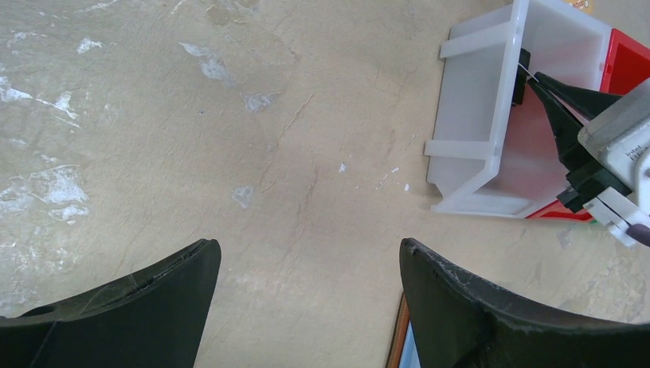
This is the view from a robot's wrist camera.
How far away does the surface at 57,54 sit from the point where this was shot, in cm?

20.0 cm.

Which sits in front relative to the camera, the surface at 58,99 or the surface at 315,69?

The surface at 58,99.

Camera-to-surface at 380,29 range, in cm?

28.8 cm.

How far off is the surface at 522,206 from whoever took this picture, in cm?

33.4 cm.

